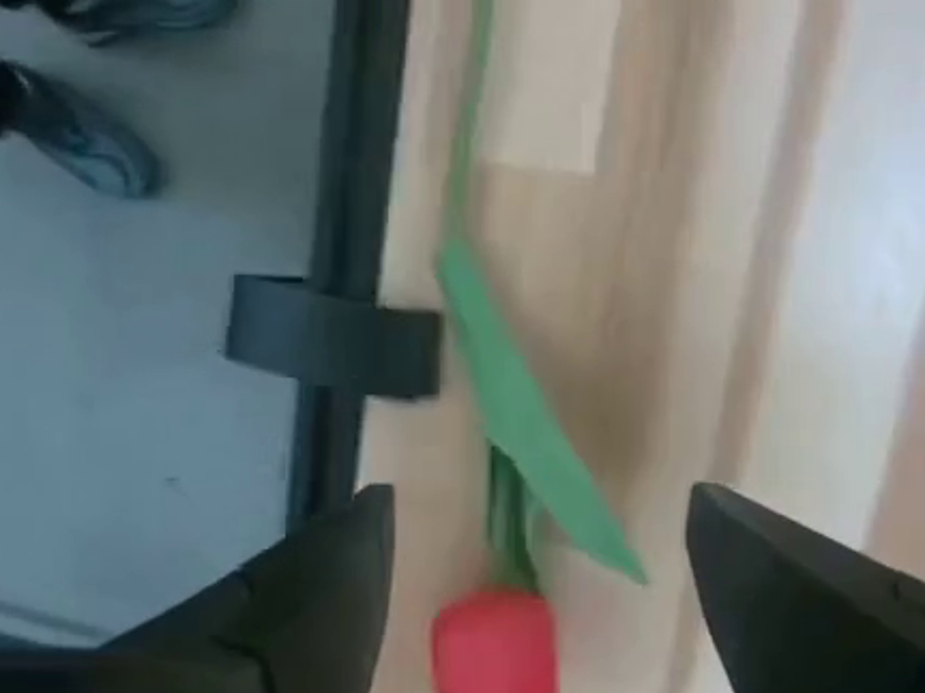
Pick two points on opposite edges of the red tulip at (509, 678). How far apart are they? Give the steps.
True span ≈ 3.1 cm
Opposite edges: (437, 681), (557, 677)
Span in pixels = √((557 - 437)² + (681 - 677)²) = 120 px
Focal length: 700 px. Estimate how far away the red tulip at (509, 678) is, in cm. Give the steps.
Depth = focal length · true span / span in pixels = 700 · 3.1 / 120 = 18.1 cm
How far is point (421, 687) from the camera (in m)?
0.21
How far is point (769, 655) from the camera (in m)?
0.08
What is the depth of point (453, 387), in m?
0.20
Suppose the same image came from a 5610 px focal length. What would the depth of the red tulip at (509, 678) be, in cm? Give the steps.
Depth = focal length · true span / span in pixels = 5610 · 3.1 / 120 = 144.9 cm
